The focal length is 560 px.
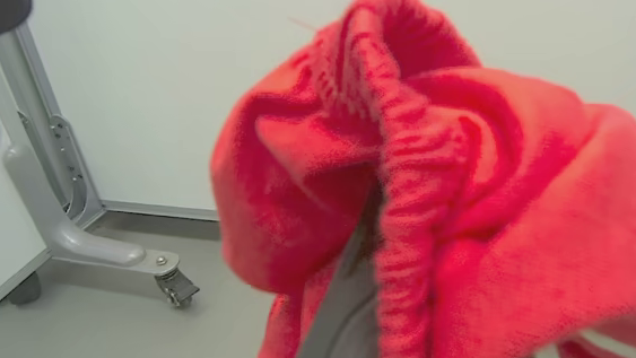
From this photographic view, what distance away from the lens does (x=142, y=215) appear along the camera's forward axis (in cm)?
102.8

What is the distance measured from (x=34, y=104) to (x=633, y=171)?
0.962 m

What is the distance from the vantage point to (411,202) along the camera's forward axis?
0.073m

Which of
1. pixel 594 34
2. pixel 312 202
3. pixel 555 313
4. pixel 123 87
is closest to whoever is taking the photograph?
pixel 555 313

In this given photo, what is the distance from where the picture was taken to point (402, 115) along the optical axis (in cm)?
7.5

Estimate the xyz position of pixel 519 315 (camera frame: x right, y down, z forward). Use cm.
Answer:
(2.5, 1.7, 6.7)

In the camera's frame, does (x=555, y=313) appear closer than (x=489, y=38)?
Yes

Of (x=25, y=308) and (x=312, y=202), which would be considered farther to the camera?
(x=25, y=308)

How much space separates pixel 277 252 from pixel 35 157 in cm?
84.2

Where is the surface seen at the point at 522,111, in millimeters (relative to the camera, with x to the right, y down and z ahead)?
(30, -10, 78)

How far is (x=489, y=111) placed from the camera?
0.082 metres

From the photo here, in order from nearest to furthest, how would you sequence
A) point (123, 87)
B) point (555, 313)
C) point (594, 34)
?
1. point (555, 313)
2. point (594, 34)
3. point (123, 87)

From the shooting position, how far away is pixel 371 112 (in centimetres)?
8.1

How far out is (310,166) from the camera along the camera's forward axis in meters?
0.089

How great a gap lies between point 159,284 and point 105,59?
13.34 inches

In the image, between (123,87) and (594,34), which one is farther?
(123,87)

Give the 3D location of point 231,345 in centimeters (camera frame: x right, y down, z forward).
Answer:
(-11.5, 22.7, 79.2)

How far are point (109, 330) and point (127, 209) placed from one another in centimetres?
22.5

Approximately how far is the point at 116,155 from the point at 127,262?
0.187 meters

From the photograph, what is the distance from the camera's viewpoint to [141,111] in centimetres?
88.0

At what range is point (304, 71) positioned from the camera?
3.61 inches

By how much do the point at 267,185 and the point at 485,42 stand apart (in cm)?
59.4

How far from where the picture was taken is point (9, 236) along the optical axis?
84.4 cm
